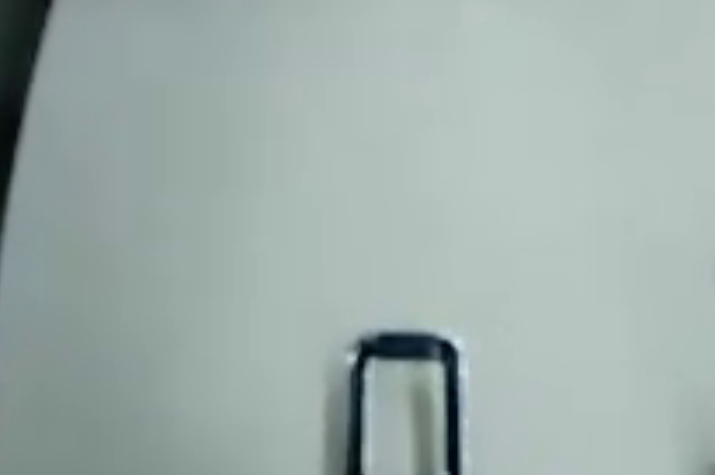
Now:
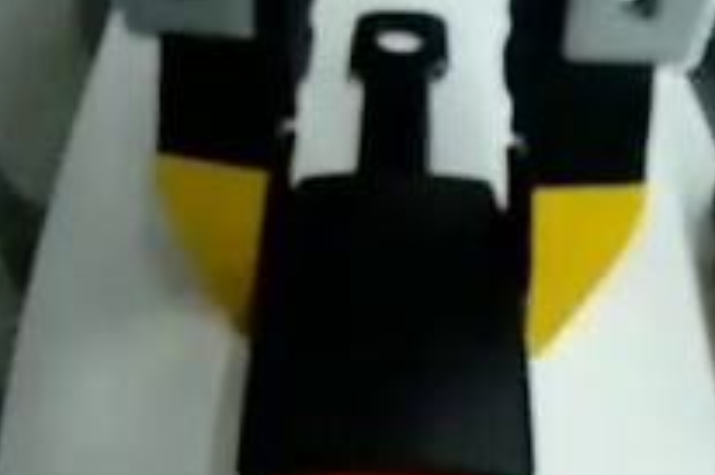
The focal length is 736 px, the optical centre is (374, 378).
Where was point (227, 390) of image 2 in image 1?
out of view
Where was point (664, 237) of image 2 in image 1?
out of view
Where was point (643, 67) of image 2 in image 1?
out of view
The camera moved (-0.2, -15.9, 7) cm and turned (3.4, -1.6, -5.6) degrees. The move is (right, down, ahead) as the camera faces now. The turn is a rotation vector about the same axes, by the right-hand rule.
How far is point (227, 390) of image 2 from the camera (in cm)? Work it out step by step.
Match in image 1: out of view, so can't triangulate
Estimated depth ≈ 15.5 cm
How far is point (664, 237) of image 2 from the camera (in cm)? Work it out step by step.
Match in image 1: out of view, so can't triangulate
Estimated depth ≈ 17.1 cm
